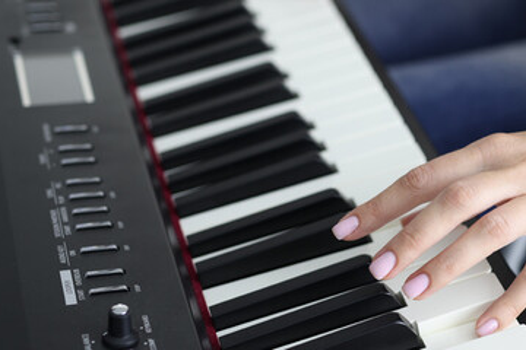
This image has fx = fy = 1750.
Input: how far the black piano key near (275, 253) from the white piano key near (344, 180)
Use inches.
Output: 2.8 inches.
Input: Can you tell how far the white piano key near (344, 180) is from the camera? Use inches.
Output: 36.7 inches.
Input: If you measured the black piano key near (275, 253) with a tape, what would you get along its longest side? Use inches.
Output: 3.5 inches.
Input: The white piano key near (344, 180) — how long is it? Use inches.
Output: 5.2 inches.
